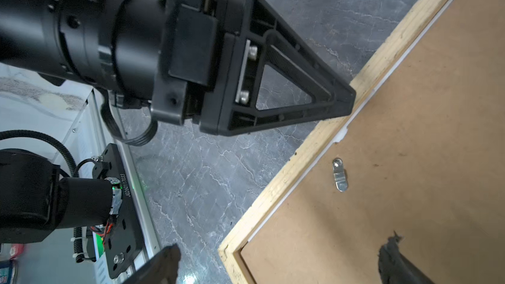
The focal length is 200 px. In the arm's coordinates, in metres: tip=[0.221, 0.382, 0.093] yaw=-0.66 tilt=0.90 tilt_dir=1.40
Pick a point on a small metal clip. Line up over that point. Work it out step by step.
Small metal clip: at (339, 174)
Spot straight below the gripper: (321, 239)
Error right in the image ≈ 0.018 m
Error up in the image ≈ 0.044 m
Image right, in the arm's axes = (cos(yaw), sin(yaw)) = (cos(-0.66), sin(-0.66)) = (0.790, -0.613)
Image up, in the arm's axes = (-sin(yaw), cos(yaw)) = (0.613, 0.790)
Move = error right × image right + error up × image up = 0.018 × (0.790, -0.613) + 0.044 × (0.613, 0.790) = (0.041, 0.024) m
New position = tip + move = (0.221, 0.382) + (0.041, 0.024) = (0.262, 0.406) m
Distance to move = √(0.041² + 0.024²) = 0.048 m
Already lined up (within 0.02 m)? 0.048 ≥ 0.02, so no
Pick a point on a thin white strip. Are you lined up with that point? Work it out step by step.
Thin white strip: at (343, 130)
Spot straight below the gripper: (321, 239)
Error right in the image ≈ 0.025 m
Error up in the image ≈ 0.076 m
Image right, in the arm's axes = (cos(yaw), sin(yaw)) = (cos(-0.66), sin(-0.66)) = (0.790, -0.613)
Image up, in the arm's axes = (-sin(yaw), cos(yaw)) = (0.613, 0.790)
Move = error right × image right + error up × image up = 0.025 × (0.790, -0.613) + 0.076 × (0.613, 0.790) = (0.066, 0.045) m
New position = tip + move = (0.221, 0.382) + (0.066, 0.045) = (0.287, 0.427) m
Distance to move = √(0.066² + 0.045²) = 0.080 m
Lined up (within 0.02 m)? 0.080 ≥ 0.02, so no
